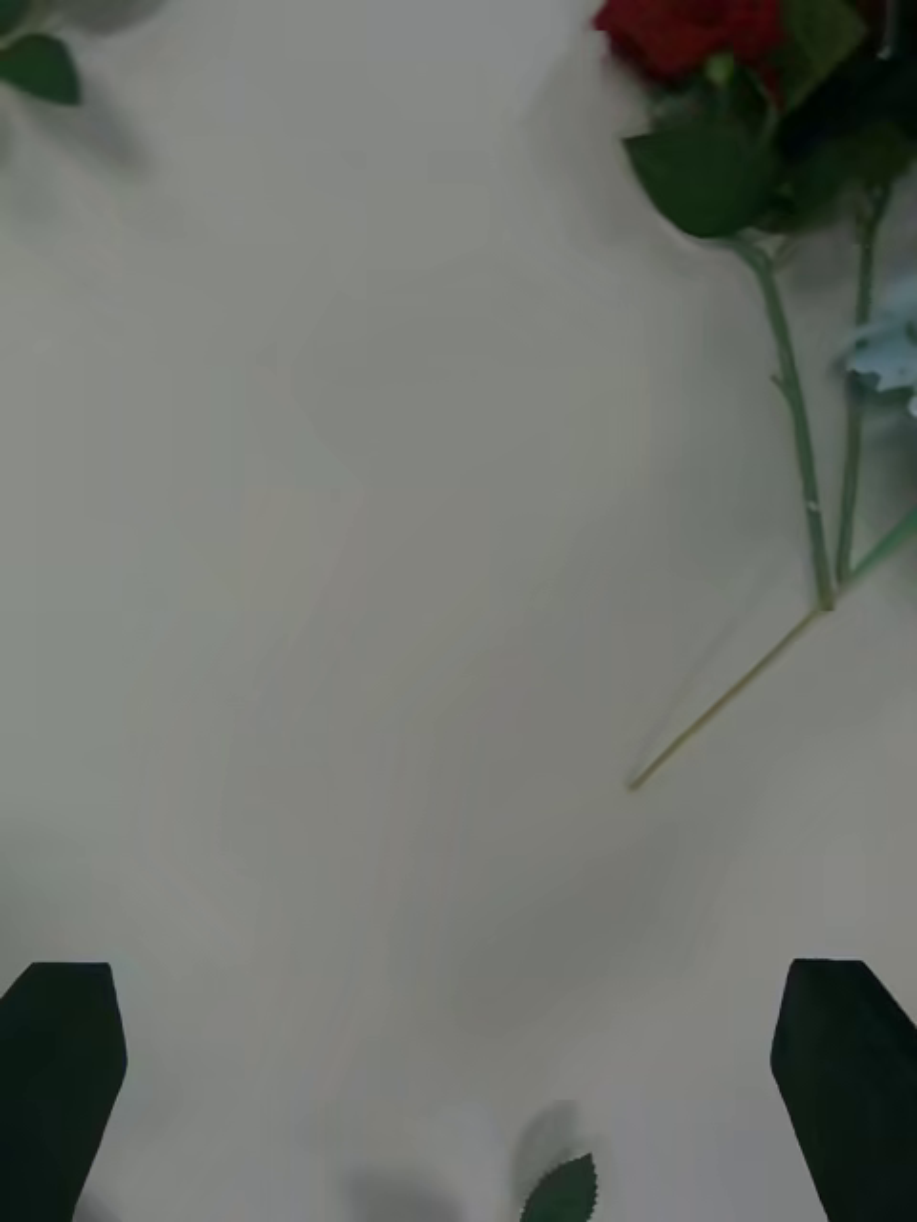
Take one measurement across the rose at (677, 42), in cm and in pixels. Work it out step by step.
Real size ≈ 7.0 cm
Edges: (610, 42), (778, 42)
Apparent size = 778 - 610 = 168 px
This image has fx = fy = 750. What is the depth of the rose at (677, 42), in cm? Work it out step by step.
Distance = focal length × real size / apparent size = 750 × 7.0 / 168 = 31.2 cm
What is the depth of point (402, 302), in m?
0.322
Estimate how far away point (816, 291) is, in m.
0.357
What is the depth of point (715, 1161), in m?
0.347
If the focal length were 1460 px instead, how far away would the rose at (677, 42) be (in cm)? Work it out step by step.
Distance = focal length × real size / apparent size = 1460 × 7.0 / 168 = 60.8 cm
